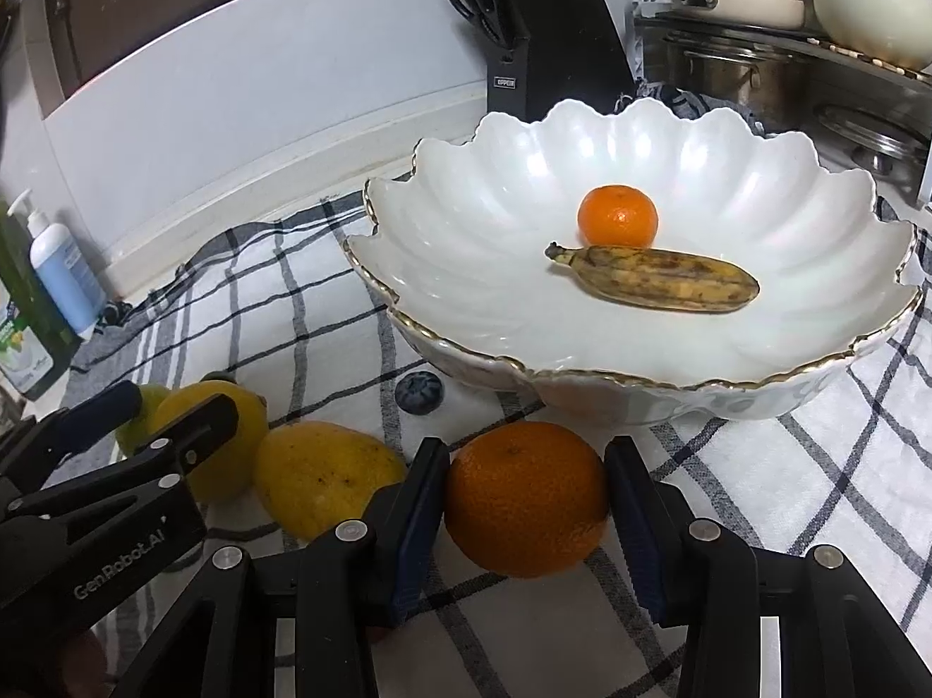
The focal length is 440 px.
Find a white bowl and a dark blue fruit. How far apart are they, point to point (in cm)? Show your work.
White bowl: at (466, 279), depth: about 23.9 cm
Dark blue fruit: at (419, 390), depth: about 18.7 cm
Offset across the image: about 5.7 cm
Depth offset = 23.9 - 18.7 = 5.2 cm
Total distance = sqrt(offset across the image^2 + depth offset^2) = sqrt(5.7^2 + 5.2^2) = 7.7 cm
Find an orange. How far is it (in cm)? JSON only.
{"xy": [525, 489], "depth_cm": 10.0}
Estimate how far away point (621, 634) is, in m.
0.115
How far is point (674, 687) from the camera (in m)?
0.098
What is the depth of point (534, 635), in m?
0.119
